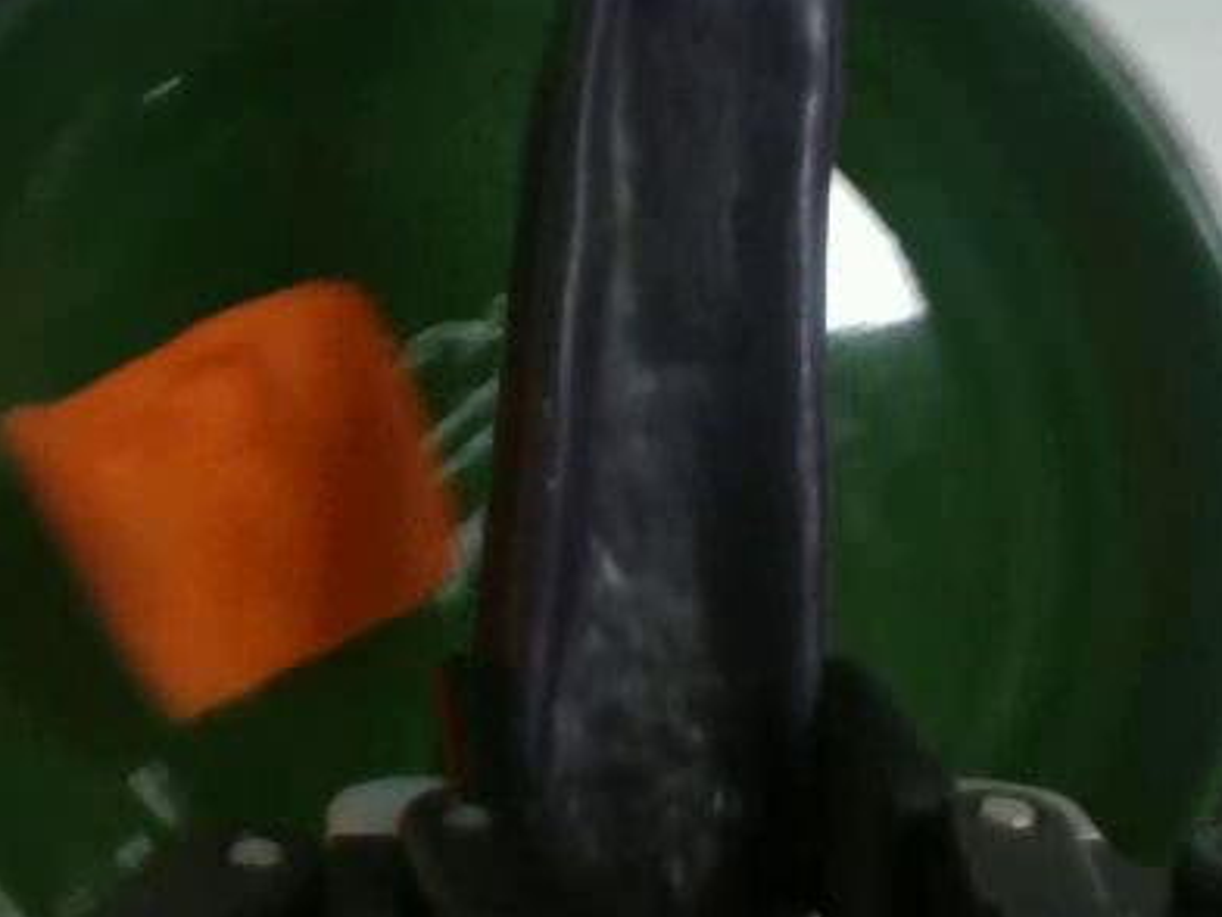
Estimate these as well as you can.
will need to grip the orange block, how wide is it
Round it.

0.05 metres.

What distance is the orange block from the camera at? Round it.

0.25 metres.

